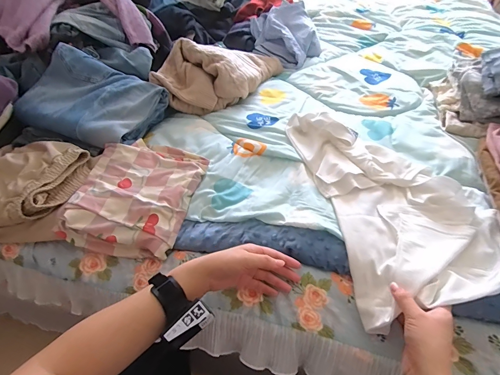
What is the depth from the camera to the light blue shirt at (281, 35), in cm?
109.7
